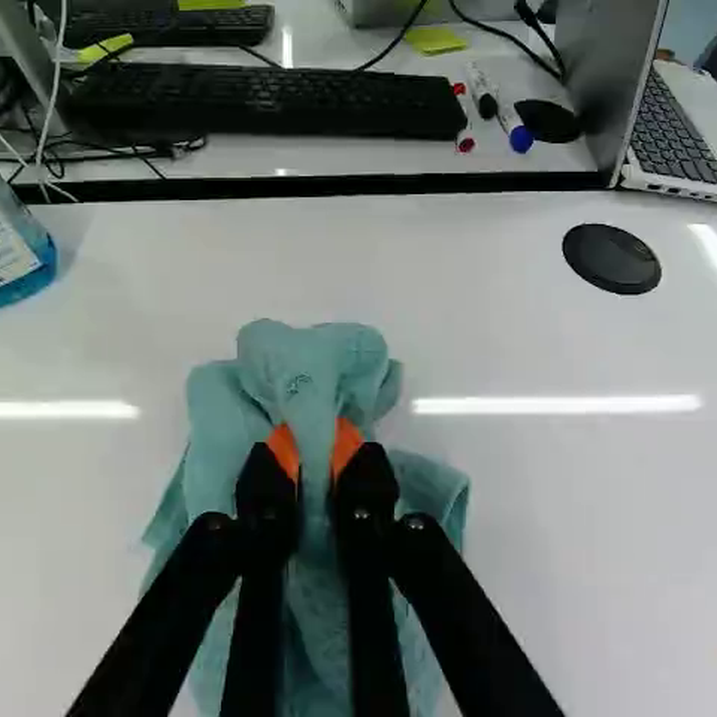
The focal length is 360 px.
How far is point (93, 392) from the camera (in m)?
0.267
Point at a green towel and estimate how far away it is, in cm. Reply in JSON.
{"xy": [312, 372], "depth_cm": 15.1}
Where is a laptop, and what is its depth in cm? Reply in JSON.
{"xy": [671, 127], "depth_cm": 40.6}
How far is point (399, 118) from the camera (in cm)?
38.9
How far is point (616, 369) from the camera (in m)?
0.280
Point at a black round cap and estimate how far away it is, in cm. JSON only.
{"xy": [611, 259], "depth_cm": 33.1}
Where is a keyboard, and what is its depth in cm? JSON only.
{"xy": [269, 102], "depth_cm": 38.2}
